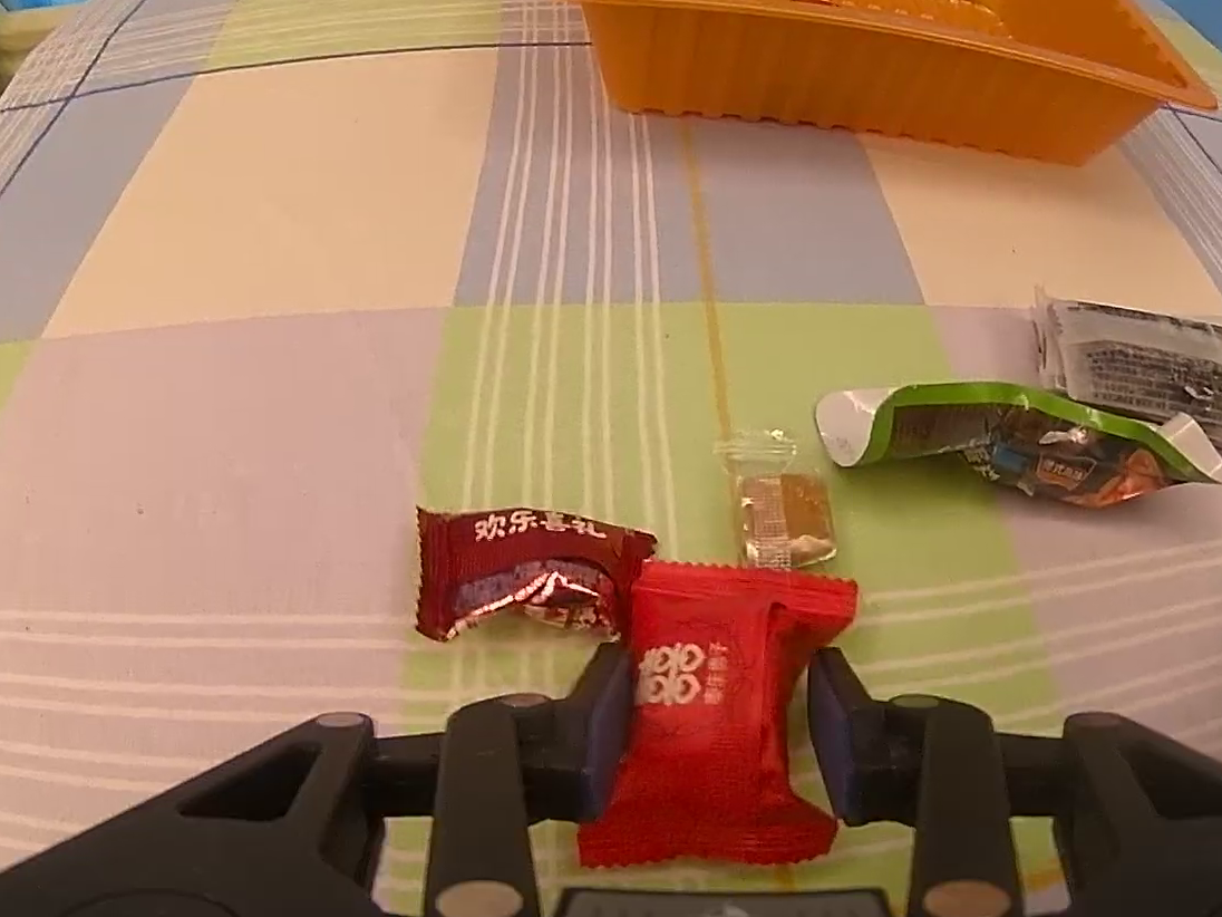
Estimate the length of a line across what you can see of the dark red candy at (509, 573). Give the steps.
True span ~ 4.7 cm
Endpoints: (420, 574), (642, 572)
Apparent span = sqrt((642 - 420)**2 + (574 - 572)**2) = 222 px
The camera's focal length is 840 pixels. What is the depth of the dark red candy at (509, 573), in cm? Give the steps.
Depth = focal length * true span / apparent span = 840 * 4.7 / 222 = 17.8 cm
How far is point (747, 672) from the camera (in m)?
0.142
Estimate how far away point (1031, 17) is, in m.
0.387
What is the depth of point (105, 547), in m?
0.168
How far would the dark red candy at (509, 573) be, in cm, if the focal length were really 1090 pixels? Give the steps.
Depth = focal length * true span / apparent span = 1090 * 4.7 / 222 = 23.1 cm
